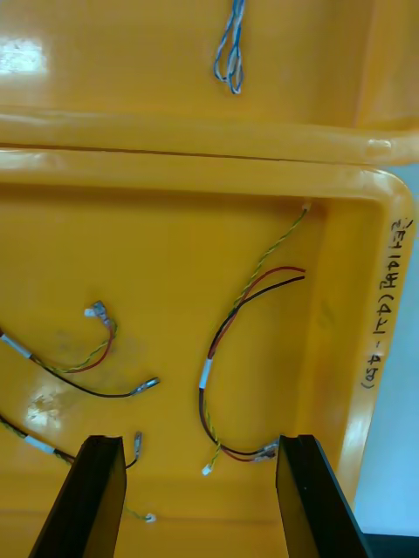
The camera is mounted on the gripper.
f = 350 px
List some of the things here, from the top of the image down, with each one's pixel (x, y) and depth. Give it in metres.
- blue and white cable: [234, 77]; 0.198 m
- yellow plastic tray: [326, 80]; 0.198 m
- yellow plastic tray: [168, 243]; 0.225 m
- wire harness: [98, 309]; 0.229 m
- wire harness: [268, 451]; 0.266 m
- wire harness: [149, 518]; 0.285 m

